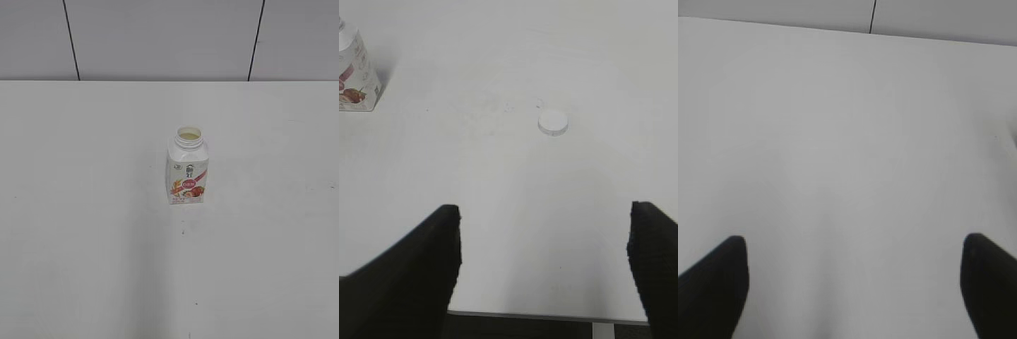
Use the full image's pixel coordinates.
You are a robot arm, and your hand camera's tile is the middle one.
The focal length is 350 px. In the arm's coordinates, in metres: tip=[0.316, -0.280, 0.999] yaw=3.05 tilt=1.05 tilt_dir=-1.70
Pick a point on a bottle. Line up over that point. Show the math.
Bottle: pixel (347, 70)
Where the gripper would land: (528, 335)
Offset right in the picture: about -0.208 m
Offset up in the picture: about 0.261 m
Picture right, in the arm's axes = (cos(yaw), sin(yaw)) = (cos(3.05), sin(3.05)) = (-0.996, 0.091)
Picture up, in the arm's axes = (-sin(yaw), cos(yaw)) = (-0.091, -0.996)
Move = offset right * picture right + offset up * picture up = -0.208 * (-0.996, 0.091) + 0.261 * (-0.091, -0.996) = (0.183, -0.279) m
Target = tip + move = (0.316, -0.280) + (0.183, -0.279) = (0.499, -0.559) m
Distance to move = sqrt(0.183^2 + (-0.279)^2) = 0.334 m
Lined up to begin with (within 0.02 m)? 0.334 >= 0.02, so no
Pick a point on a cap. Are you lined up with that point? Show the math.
Cap: pixel (553, 122)
Where the gripper would land: (528, 335)
Offset right in the picture: about 0.028 m
Offset up in the picture: about 0.243 m
Picture right, in the arm's axes = (cos(yaw), sin(yaw)) = (cos(3.05), sin(3.05)) = (-0.996, 0.091)
Picture up, in the arm's axes = (-sin(yaw), cos(yaw)) = (-0.091, -0.996)
Move = offset right * picture right + offset up * picture up = 0.028 * (-0.996, 0.091) + 0.243 * (-0.091, -0.996) = (-0.050, -0.239) m
Target = tip + move = (0.316, -0.280) + (-0.050, -0.239) = (0.266, -0.519) m
Distance to move = sqrt((-0.050)^2 + (-0.239)^2) = 0.244 m
Lined up (within 0.02 m)? 0.244 >= 0.02, so no
